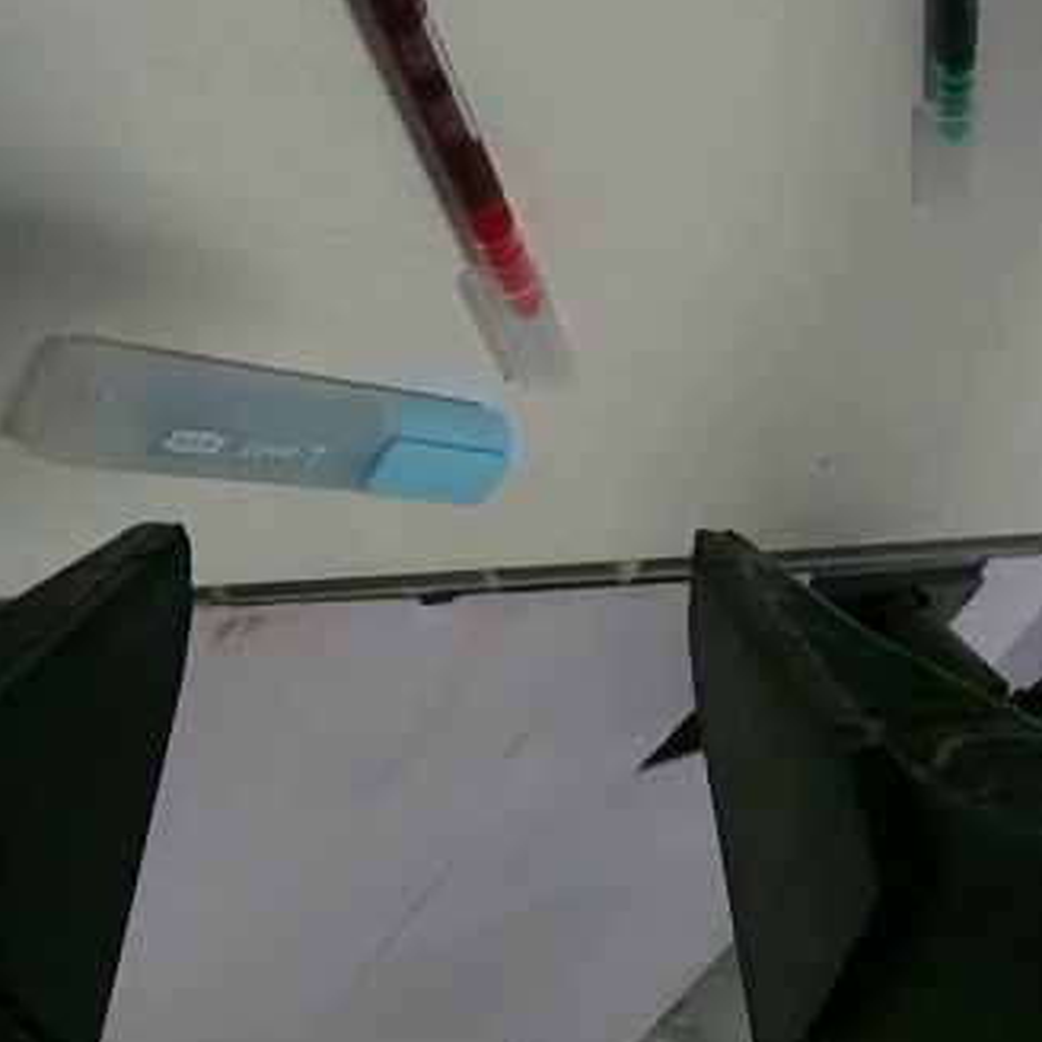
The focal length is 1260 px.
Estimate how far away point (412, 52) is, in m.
0.208
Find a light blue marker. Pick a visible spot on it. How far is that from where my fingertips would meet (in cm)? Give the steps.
Where the fingertips would meet: pixel (434, 554), depth ≈ 14.9 cm
Light blue marker: pixel (97, 403), depth ≈ 21.8 cm
Ahead = object depth − fingertip depth = 21.8 − 14.9 = 6.9 cm
Right of the fingertips ≈ -6.1 cm
Down from the fingertips ≈ -1.9 cm
Distance = √(ahead² + right² + down²) = √(6.9² + (-6.1)² + (-1.9)²) = 9.4 cm
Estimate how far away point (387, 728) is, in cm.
37.6
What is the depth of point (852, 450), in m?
0.454
